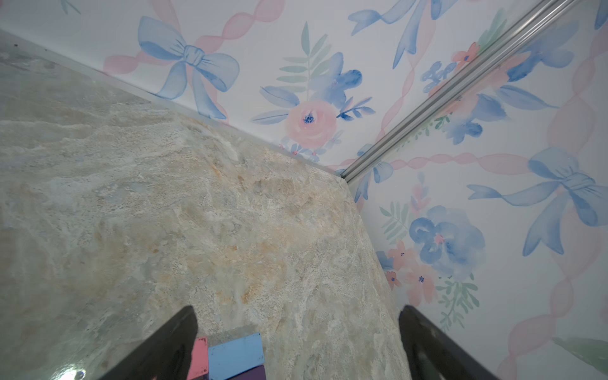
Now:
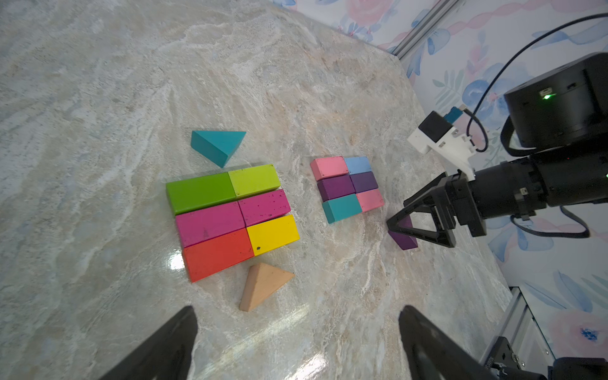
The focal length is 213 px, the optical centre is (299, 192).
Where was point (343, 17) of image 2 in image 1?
[284, 138]
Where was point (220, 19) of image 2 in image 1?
[78, 119]
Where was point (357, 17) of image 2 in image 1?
[300, 140]
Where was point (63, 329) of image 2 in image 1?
out of view
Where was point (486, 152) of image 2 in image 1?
[441, 303]
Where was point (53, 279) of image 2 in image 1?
out of view
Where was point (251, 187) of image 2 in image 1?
out of view
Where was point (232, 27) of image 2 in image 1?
[95, 131]
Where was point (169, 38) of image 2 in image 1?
out of view
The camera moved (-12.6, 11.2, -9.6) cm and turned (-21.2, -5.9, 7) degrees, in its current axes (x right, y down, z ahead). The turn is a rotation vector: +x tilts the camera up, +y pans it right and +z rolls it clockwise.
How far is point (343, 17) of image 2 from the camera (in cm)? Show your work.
In image 1: (284, 138)
Lens distortion: small, but non-square pixels can throw off triangulation
Depth ≈ 53.8 cm
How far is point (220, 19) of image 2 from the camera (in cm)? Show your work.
In image 1: (78, 119)
Lens distortion: small, but non-square pixels can throw off triangulation
Depth ≈ 33.1 cm
